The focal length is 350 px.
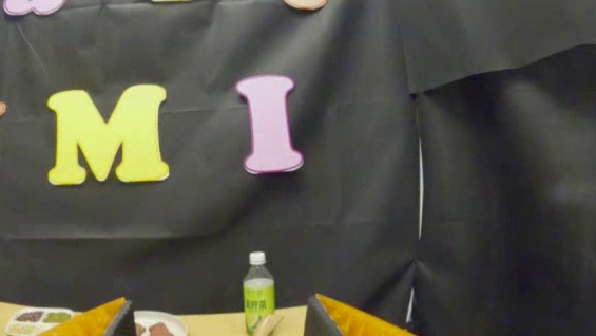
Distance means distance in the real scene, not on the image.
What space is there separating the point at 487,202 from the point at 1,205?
1335 mm

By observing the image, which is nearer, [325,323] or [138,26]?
[325,323]

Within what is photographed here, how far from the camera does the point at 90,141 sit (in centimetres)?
81.4

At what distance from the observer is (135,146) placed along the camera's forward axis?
2.833ft

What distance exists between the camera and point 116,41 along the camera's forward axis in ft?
2.728

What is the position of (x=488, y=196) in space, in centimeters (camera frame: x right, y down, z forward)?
(50.9, 7.7, 78.0)

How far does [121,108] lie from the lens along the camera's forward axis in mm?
851

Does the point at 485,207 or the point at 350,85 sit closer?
the point at 485,207

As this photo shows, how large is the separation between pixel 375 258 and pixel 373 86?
1.946 feet

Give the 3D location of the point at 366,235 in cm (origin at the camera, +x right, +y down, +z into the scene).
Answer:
(21.4, 22.4, 99.2)

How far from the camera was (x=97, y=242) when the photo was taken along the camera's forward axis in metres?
0.799

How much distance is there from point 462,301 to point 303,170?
655 millimetres

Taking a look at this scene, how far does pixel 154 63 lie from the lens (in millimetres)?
882

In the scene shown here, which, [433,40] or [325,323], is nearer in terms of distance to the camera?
[325,323]

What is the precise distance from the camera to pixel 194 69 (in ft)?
3.024

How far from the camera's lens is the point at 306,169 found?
980 millimetres

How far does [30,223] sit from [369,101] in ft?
3.584

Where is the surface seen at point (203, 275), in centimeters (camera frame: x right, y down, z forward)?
(-26.0, 35.0, 89.9)

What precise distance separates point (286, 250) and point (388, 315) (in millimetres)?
459

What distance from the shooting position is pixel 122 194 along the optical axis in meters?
0.844

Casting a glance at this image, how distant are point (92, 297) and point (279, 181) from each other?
0.675 meters
